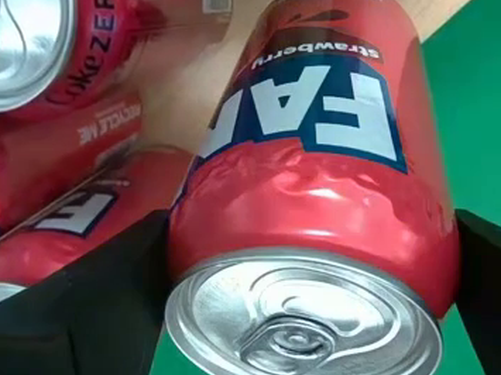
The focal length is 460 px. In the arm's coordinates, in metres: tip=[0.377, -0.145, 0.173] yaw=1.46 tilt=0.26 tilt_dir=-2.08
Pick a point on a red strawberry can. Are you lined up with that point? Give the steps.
Red strawberry can: at (312, 188)
Spot straight below the gripper: (319, 233)
Gap right in the image ~ 0.002 m
Gap up in the image ~ 0.018 m
Image right, in the arm's axes = (cos(yaw), sin(yaw)) = (cos(1.46), sin(1.46)) = (0.111, 0.994)
Image up, in the arm's axes = (-sin(yaw), cos(yaw)) = (-0.994, 0.111)
Move = gap right * image right + gap up * image up = 0.002 * (0.111, 0.994) + 0.018 * (-0.994, 0.111) = (-0.018, 0.004) m
Target = tip + move = (0.377, -0.145) + (-0.018, 0.004) = (0.359, -0.141) m
Distance to move = sqrt((-0.018)**2 + 0.004**2) = 0.018 m
Lined up (within 0.02 m)? 0.018 < 0.02, so yes
